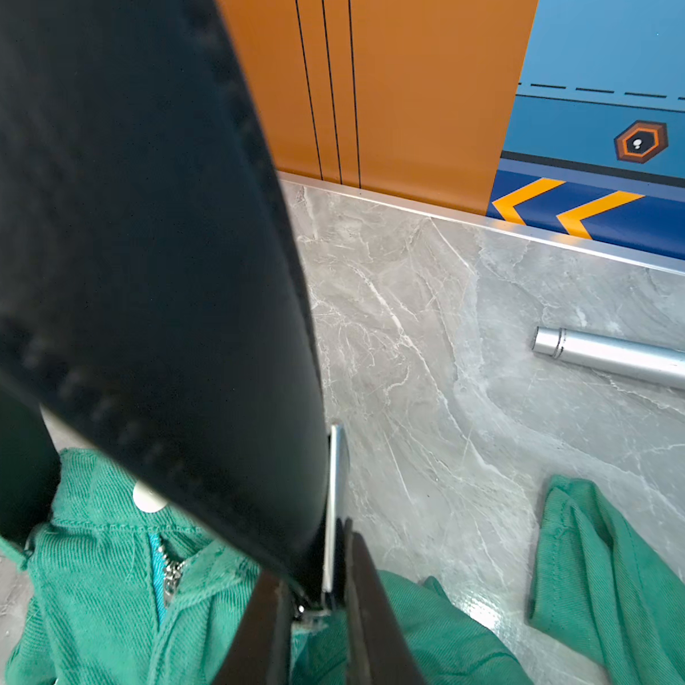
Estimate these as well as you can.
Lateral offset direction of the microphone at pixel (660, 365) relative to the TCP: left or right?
Right
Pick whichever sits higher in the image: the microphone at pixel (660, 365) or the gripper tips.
The microphone at pixel (660, 365)
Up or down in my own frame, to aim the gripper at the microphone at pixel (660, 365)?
Down
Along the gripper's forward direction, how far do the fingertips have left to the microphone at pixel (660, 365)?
Around 25.3 centimetres
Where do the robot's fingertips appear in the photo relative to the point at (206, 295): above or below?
Below
